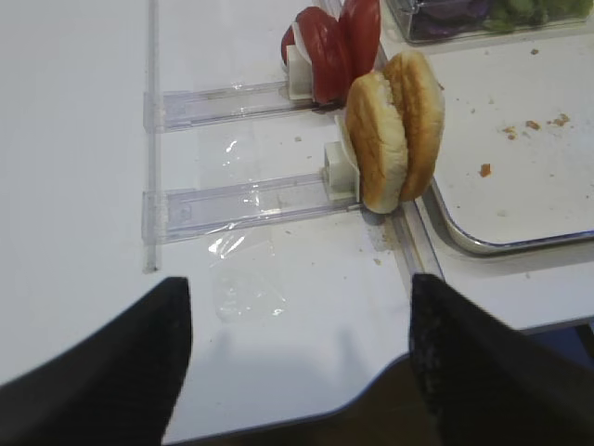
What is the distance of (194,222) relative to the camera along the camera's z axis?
32.1 centimetres

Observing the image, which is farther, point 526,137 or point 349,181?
point 526,137

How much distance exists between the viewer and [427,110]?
24.7 cm

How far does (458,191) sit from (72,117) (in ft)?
1.020

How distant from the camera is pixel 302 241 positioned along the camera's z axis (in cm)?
31.2

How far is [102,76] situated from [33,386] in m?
0.384

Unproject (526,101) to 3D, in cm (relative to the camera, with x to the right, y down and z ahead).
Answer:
(18.7, -8.2, 37.5)

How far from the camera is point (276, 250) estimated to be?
30.8 cm

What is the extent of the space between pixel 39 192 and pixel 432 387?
0.323 meters

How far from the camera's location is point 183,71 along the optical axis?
15.95 inches

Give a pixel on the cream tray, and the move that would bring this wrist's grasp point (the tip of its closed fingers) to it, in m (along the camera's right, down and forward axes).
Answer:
(483, 243), offset (0.116, -0.001, 0.168)

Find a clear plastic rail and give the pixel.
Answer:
(242,199)

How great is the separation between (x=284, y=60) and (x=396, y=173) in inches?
6.91

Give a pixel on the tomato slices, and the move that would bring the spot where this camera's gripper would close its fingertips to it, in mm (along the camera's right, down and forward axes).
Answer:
(334, 42), offset (26, -146, 217)

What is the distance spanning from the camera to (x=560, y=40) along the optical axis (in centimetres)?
41.6

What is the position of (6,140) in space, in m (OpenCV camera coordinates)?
(-0.232, -0.048, 0.364)

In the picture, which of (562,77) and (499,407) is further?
(562,77)

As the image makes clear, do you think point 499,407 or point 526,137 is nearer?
point 499,407

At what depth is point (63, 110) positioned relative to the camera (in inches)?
15.00

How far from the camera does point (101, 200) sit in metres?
0.332
